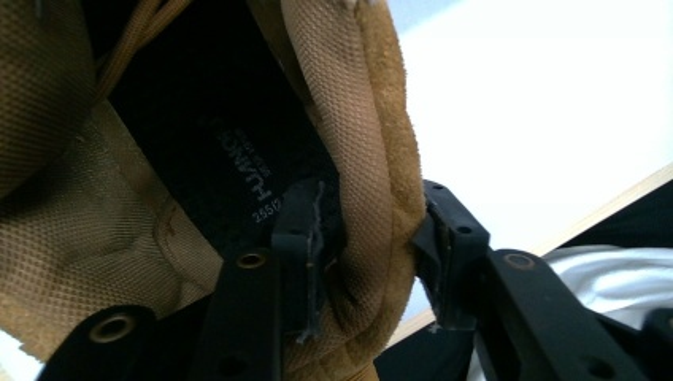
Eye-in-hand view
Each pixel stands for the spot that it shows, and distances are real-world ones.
line length the spot at pixel (597,35) to the spot at pixel (446,34)	10.1 cm
the spot at pixel (472,150) camera distance	22.0 cm
depth to the spot at pixel (597,35)	21.7 cm
camera depth of the spot at pixel (537,94)	21.9 cm
the spot at pixel (459,356) to the spot at pixel (492,194) depth separation	10.0 cm
